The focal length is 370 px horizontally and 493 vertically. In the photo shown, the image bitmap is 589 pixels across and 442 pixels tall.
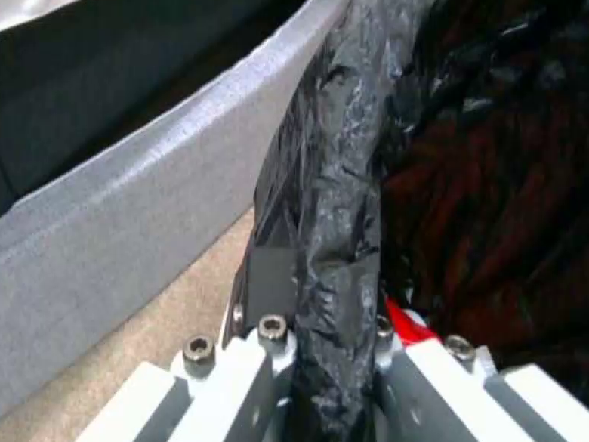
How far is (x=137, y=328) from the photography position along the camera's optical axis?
1.624 feet

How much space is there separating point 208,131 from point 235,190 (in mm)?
113

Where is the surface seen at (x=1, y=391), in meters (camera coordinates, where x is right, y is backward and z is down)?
(-0.336, -0.389, 0.146)

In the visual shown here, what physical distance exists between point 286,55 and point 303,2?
11.0 centimetres

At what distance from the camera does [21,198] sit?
1.156 feet

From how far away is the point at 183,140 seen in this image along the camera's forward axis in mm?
447

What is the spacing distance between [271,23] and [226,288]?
1.030 ft

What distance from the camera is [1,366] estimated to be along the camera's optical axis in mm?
375

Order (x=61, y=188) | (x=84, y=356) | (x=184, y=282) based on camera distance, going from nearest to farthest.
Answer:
(x=61, y=188) → (x=84, y=356) → (x=184, y=282)

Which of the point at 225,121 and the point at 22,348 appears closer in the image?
the point at 22,348

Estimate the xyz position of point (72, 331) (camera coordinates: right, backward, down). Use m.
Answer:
(-0.275, -0.429, 0.102)

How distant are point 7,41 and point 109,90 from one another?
0.099 m

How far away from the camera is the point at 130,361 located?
1.543 feet

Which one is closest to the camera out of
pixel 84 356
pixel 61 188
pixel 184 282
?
pixel 61 188

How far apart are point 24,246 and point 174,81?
21.6 cm

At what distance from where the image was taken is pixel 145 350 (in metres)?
0.482

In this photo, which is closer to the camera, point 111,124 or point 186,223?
point 111,124

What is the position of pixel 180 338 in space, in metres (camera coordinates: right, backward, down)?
(-0.160, -0.499, 0.123)

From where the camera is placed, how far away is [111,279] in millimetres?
444

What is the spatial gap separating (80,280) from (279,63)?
0.358 metres

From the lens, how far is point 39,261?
35.9 centimetres

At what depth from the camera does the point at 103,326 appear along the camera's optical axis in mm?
464

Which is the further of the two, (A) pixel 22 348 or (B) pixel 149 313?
(B) pixel 149 313
